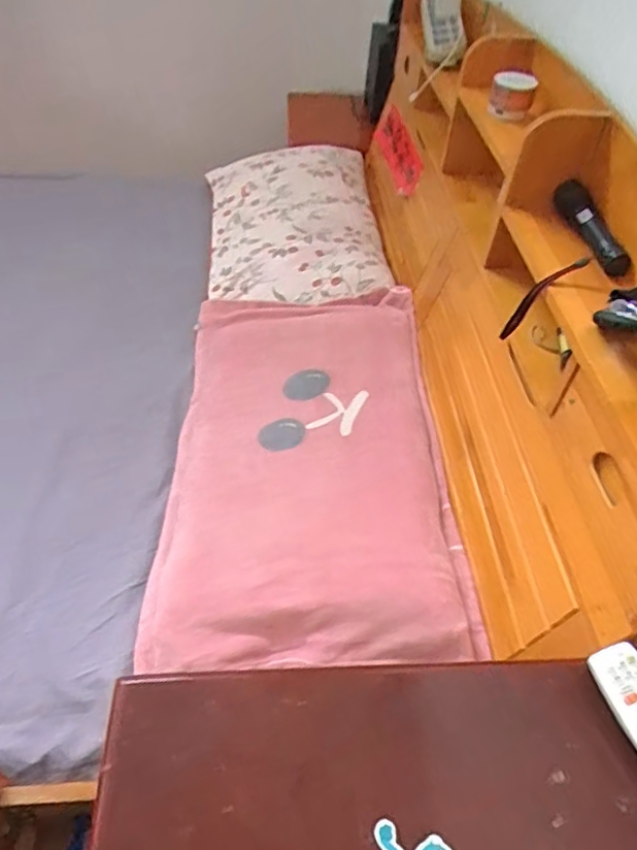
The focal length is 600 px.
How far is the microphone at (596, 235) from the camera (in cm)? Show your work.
Opposite edges: (561, 182), (620, 278)
Real span parallel to the image plane ≈ 14.9 cm
Span in pixels = √((620 - 561)² + (278 - 182)²) = 113 px
Distance from the camera = focal length · real span / span in pixels = 600 · 14.9 / 113 = 79.1 cm
